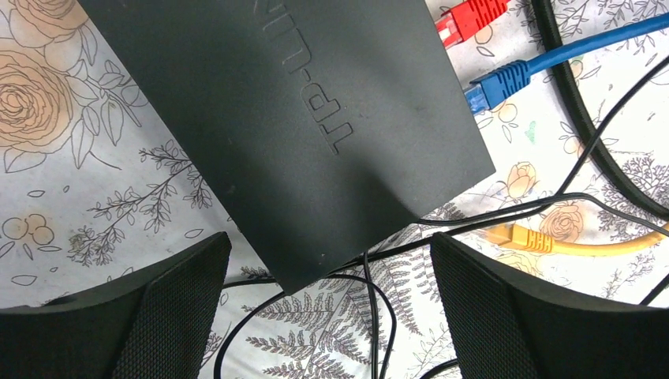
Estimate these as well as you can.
Operator: Find how much deeper the point at column 57, row 274 is than the point at column 463, row 359 in this image. Measure in metres.
Robot: Depth difference is 0.031 meters.
Operator: What is the distance between the camera and the point at column 272, row 204? Measure in metres.
Robot: Maybe 0.126 meters.
Operator: Along the viewing direction, how far away is the point at column 637, row 122? Measure in metres.
Robot: It's about 0.175 meters away.
Operator: How far do you reckon the point at column 57, row 274 is from the point at column 463, row 359? Measure in metres.
Robot: Looks like 0.166 meters.
Operator: How far are the point at column 272, row 204 and the point at column 371, row 194 from each other? Measure in metres.
Robot: ~0.038 meters
Operator: Camera-to-point at column 213, row 149 range? Measure in metres.
Robot: 0.118 meters, roughly.
Operator: How far apart are the point at column 637, row 122 and the point at column 209, row 159 in real space, point to point? Measure in metres.
Robot: The distance is about 0.211 meters.
Operator: camera to the point at column 371, row 194 distance pls
Measure in metres.
Robot: It's about 0.131 meters away.
